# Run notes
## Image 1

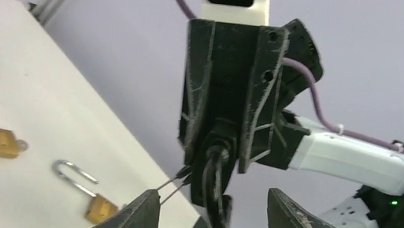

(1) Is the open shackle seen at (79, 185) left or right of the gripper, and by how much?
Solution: Left: 226 mm
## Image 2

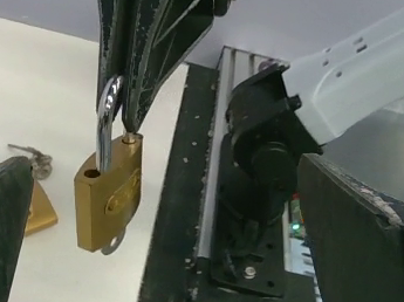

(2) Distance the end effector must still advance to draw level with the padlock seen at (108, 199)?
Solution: 14 mm
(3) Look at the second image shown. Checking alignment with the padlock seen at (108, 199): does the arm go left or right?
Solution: Left
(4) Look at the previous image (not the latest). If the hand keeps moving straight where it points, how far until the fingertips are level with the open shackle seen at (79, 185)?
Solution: 206 mm
